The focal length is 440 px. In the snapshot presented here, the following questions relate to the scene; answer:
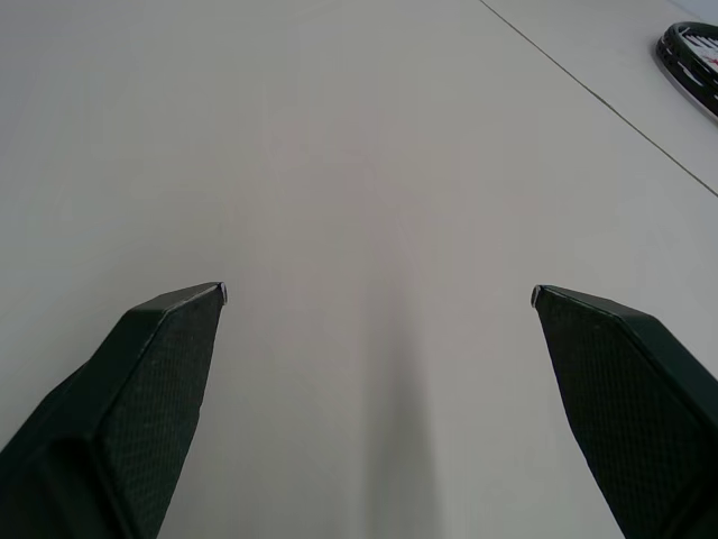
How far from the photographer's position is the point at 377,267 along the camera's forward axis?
16.9 centimetres

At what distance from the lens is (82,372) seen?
6.0 centimetres

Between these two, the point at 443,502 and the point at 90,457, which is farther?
the point at 443,502

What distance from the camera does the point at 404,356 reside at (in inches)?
5.82

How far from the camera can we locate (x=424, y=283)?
0.17m

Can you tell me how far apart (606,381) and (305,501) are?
0.253ft

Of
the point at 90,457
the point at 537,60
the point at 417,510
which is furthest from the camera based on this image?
the point at 537,60

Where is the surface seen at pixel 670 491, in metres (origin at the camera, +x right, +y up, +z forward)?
(0.042, -0.030, 0.059)

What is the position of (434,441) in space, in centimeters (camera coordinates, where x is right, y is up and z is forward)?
(2.3, -5.3, 13.2)

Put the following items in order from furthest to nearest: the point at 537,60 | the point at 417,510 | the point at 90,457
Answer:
the point at 537,60
the point at 417,510
the point at 90,457

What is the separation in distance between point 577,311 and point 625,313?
1.0 centimetres

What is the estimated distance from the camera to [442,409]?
13.9 centimetres

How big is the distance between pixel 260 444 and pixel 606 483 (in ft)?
0.26

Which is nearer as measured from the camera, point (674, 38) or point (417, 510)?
point (417, 510)

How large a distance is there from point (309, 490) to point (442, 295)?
84 mm

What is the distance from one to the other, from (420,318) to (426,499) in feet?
0.19

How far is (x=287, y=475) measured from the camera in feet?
0.37

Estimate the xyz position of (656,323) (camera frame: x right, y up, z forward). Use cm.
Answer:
(4.7, -0.9, 7.0)

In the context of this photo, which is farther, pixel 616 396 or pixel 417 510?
pixel 417 510

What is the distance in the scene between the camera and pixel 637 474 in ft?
0.21

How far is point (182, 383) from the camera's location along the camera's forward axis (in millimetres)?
76

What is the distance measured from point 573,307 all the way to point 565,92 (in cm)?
27.9

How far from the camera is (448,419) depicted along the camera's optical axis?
0.449ft
